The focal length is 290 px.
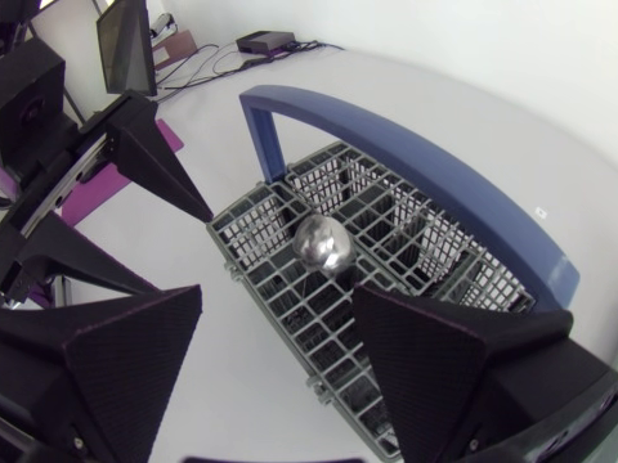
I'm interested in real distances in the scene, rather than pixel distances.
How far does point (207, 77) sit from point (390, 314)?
988mm

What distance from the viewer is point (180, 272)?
0.356 meters

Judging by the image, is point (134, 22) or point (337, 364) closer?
point (337, 364)

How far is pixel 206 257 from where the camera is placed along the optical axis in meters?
0.364

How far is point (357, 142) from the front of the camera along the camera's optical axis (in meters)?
0.108

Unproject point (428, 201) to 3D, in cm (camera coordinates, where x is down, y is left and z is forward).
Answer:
(-2.1, -8.7, 20.0)

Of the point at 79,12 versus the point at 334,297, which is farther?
the point at 79,12

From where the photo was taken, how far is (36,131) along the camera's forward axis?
0.302ft

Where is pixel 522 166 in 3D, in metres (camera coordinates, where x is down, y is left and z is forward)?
(-0.094, -0.335, 0.359)

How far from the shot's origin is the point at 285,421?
0.748 feet

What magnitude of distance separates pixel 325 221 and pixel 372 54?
75.0 cm

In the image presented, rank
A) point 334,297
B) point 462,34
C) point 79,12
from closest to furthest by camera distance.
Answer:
1. point 334,297
2. point 462,34
3. point 79,12

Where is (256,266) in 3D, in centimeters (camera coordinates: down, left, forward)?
(2.4, 3.5, 19.4)

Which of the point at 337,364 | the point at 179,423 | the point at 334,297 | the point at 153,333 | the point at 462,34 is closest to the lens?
the point at 153,333

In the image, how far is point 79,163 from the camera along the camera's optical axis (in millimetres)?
126

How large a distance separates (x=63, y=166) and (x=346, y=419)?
0.202 metres

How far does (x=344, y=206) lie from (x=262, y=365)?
17.6 cm

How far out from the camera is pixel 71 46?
2253 mm

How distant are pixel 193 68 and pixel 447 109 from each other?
3.196 feet

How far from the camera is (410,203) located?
8.16 inches

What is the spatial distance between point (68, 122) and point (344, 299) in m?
0.186

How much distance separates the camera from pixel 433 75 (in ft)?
1.899
